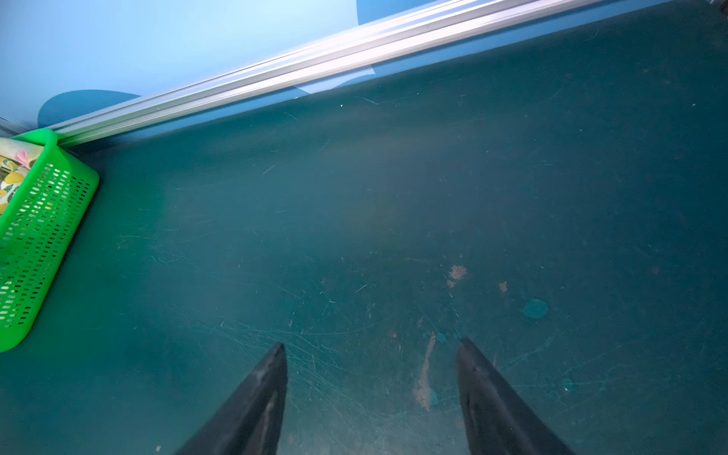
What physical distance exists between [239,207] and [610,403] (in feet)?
1.433

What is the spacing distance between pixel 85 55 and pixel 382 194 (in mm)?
502

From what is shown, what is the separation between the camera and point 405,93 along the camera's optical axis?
35.9 cm

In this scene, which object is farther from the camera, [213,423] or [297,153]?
[297,153]

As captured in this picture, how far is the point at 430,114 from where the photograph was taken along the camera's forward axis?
33.2cm

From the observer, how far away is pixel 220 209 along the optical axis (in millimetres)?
387

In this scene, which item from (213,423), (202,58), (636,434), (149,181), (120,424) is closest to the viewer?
(213,423)

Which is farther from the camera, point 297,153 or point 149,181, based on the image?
point 149,181

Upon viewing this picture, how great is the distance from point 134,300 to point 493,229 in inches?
19.33

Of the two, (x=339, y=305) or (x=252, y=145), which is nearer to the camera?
(x=339, y=305)

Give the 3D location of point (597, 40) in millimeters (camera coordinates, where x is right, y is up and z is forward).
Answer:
(275, 190, 299)

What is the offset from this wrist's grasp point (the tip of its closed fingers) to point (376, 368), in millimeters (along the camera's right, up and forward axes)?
(12, -90, 150)

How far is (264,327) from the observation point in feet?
0.967

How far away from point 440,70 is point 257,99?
30.2 centimetres

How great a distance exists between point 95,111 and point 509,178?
2.250 feet

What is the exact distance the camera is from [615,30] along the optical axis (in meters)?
0.297

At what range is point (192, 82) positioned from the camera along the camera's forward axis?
38.6 centimetres

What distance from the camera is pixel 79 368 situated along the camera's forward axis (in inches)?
14.03

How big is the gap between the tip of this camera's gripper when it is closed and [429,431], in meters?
0.181

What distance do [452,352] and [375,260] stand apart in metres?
0.109

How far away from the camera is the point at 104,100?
1.524 ft

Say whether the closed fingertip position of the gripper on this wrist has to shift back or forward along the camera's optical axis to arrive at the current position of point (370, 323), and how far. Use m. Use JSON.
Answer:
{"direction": "forward", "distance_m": 0.166}

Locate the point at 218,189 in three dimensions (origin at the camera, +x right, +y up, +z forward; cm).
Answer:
(-23.3, 3.4, 40.4)

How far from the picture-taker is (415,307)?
0.254 metres

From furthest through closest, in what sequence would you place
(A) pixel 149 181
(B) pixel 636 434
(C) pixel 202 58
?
(A) pixel 149 181, (C) pixel 202 58, (B) pixel 636 434

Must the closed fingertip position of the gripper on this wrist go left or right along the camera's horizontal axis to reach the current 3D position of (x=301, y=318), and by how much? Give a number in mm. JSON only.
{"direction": "left", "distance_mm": 70}

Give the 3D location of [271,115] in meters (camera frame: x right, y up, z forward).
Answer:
(-0.158, 0.153, 0.432)
